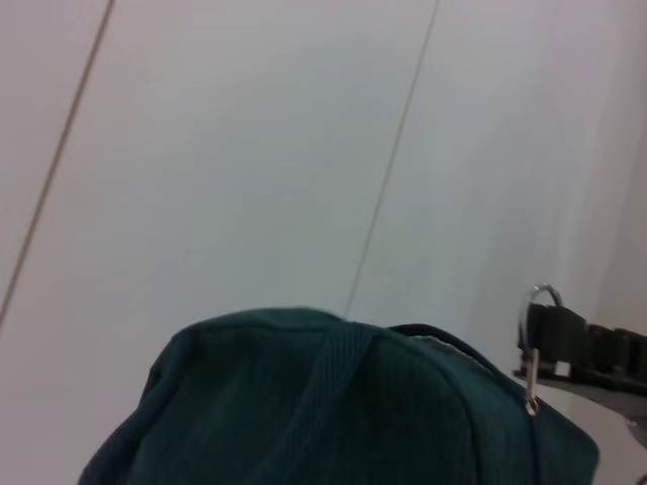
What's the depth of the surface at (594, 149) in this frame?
around 1156 millimetres

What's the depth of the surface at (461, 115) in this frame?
around 768 millimetres

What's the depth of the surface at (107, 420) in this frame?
around 466 millimetres

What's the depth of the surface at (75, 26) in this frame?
around 390 millimetres

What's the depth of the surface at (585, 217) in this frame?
around 1194 millimetres

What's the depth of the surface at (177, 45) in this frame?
around 447 millimetres

